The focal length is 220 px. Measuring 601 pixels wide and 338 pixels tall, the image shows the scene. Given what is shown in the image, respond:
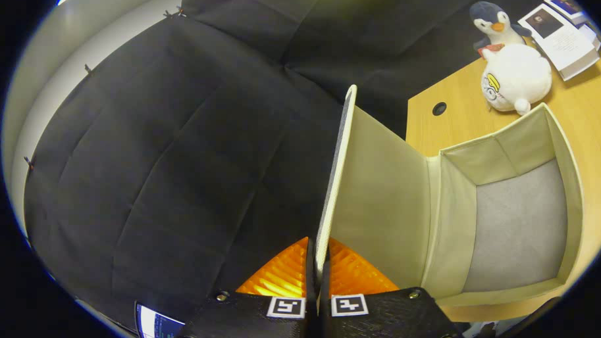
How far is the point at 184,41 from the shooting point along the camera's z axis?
2.182 ft

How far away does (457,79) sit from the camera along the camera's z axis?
53.0cm

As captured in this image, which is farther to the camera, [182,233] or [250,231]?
[250,231]

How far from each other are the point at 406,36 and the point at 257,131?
2.231 feet

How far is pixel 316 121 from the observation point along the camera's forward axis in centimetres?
88.1

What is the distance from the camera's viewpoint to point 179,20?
0.660 metres

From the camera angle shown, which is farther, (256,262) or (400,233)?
(256,262)

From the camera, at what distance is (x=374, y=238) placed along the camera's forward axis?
0.186 metres

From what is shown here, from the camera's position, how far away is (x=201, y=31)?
69.7 centimetres

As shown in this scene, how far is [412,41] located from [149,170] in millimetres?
1016

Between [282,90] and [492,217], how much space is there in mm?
856

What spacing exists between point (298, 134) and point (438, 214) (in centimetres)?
66.5

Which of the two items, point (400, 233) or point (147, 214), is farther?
point (147, 214)

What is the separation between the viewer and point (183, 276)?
53.7cm

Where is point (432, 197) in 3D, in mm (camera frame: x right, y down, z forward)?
(181, 49, 259)

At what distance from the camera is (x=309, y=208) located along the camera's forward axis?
2.629 ft

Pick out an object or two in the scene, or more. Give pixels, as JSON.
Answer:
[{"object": "storage box", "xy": [508, 218]}]

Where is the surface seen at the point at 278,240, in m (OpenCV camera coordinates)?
(-0.082, 0.289, 0.724)
